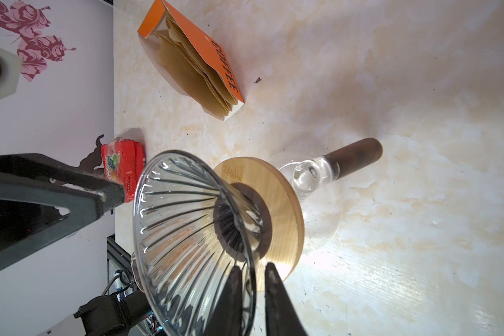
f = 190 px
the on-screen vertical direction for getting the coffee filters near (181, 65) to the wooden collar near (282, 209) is down
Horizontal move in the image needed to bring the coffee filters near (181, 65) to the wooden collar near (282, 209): right.
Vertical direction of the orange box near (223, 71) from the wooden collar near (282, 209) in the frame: up
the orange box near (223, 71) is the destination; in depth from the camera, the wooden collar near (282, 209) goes farther
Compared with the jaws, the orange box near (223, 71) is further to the left in the image.
